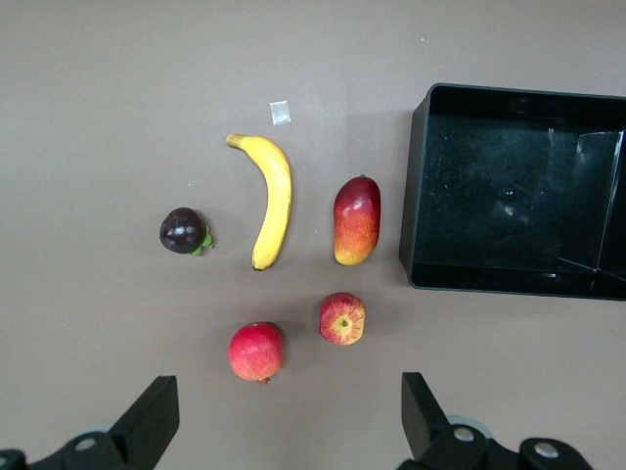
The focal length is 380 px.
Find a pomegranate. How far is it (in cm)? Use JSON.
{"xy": [255, 350], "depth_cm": 51.2}
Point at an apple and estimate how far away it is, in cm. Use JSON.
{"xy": [342, 312], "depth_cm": 51.0}
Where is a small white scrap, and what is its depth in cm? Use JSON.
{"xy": [279, 108], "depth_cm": 51.9}
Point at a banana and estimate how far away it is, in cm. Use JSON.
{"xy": [264, 152], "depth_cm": 49.8}
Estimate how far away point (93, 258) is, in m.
0.553
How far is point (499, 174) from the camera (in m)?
0.537
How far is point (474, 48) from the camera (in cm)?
50.8
